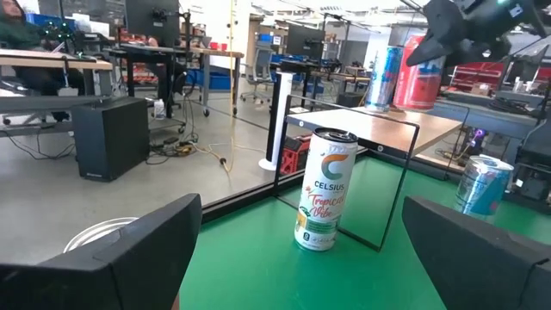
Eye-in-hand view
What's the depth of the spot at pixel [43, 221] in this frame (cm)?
roughly 155.2 centimeters
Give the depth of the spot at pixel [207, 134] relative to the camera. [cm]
roughly 319.7 centimeters
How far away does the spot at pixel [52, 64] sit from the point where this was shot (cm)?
roughly 151.0 centimeters
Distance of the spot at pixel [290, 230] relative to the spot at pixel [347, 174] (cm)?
roughly 13.2 centimeters
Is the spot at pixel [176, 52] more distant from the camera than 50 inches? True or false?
true
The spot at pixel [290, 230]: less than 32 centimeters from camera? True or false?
false
